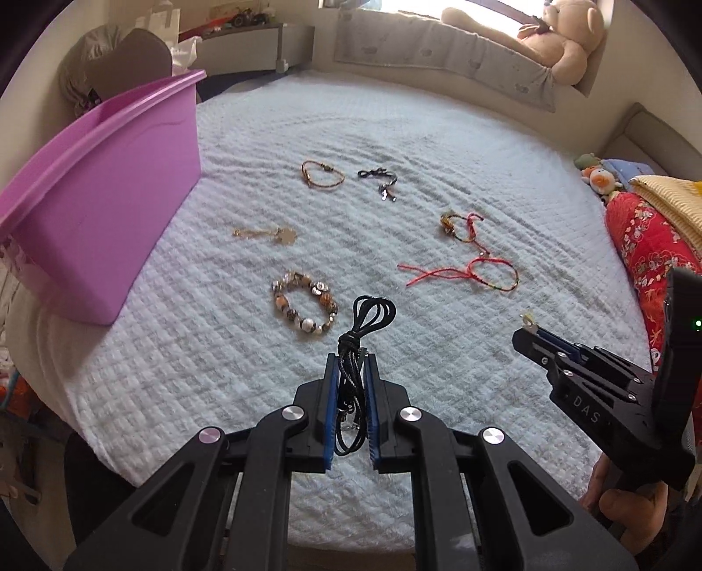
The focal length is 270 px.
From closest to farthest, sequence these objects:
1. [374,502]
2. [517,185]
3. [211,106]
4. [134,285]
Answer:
[374,502] → [134,285] → [517,185] → [211,106]

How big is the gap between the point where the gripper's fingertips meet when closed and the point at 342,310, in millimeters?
138

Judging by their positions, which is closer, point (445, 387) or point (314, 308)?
point (445, 387)

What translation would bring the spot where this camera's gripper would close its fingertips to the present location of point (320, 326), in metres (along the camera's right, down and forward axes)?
(-0.029, -0.005, 0.121)

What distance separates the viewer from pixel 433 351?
0.823 ft

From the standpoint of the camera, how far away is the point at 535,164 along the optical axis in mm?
655

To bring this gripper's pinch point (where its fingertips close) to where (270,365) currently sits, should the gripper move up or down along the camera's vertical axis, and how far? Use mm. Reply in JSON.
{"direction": "down", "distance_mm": 28}

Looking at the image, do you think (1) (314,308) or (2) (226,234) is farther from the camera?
(2) (226,234)

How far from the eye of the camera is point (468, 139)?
62.6 centimetres

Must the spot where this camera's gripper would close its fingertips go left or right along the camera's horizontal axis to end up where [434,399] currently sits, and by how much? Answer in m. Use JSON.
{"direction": "right", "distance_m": 0.076}

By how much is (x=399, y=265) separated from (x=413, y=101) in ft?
2.771

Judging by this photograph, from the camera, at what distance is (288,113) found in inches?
22.10

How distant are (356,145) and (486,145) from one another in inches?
17.53

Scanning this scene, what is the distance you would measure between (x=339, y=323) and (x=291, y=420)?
184 millimetres

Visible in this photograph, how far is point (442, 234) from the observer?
1.161 feet

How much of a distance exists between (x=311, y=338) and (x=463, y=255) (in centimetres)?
22.7

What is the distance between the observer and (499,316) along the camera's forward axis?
28.5cm

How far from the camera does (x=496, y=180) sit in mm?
497

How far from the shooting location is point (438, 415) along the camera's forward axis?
0.216 metres

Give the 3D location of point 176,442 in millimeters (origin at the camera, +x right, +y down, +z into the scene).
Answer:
(-149, 126, 168)

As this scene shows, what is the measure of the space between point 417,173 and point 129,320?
1.579 feet

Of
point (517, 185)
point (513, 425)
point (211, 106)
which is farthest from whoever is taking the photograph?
point (211, 106)

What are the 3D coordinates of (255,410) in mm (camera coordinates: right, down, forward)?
(-79, 96, 198)

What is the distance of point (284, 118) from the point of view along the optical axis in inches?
21.27

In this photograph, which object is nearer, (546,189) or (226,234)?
(226,234)

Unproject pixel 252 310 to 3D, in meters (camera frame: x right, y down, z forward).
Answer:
(-0.097, 0.016, 0.251)

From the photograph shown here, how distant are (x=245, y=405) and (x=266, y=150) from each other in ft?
1.431
